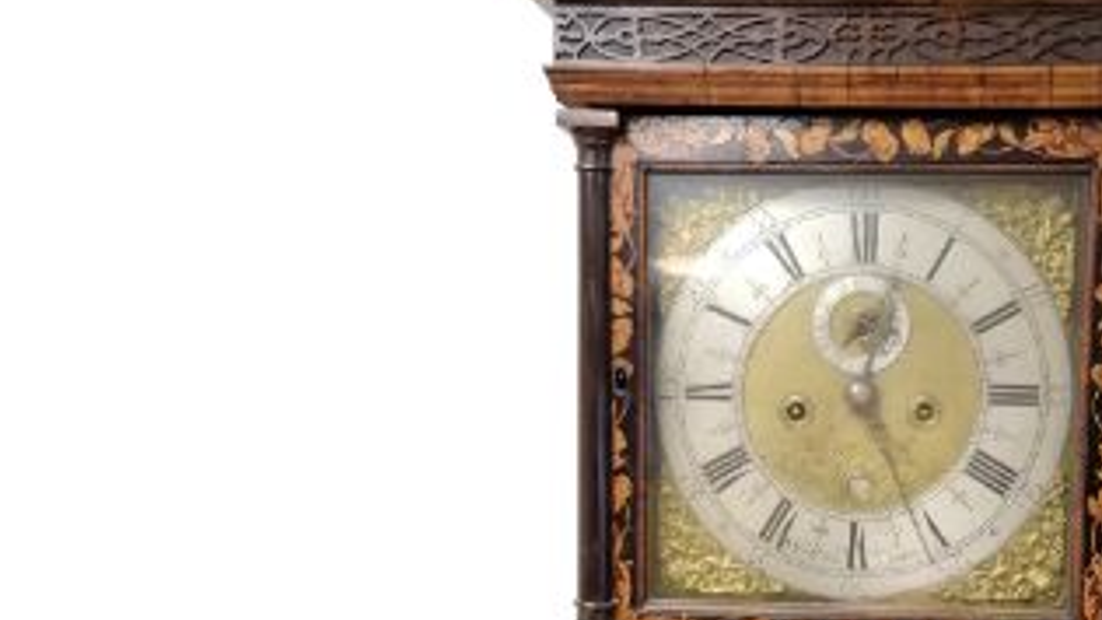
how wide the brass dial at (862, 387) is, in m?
Looks like 0.29 meters.

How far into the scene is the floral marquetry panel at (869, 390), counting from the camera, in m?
Its depth is about 1.34 meters.

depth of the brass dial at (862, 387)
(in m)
1.34 meters.

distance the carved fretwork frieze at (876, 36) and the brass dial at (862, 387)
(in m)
I'd say 0.23 meters.

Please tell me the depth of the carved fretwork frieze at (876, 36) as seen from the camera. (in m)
Roughly 1.31 meters.

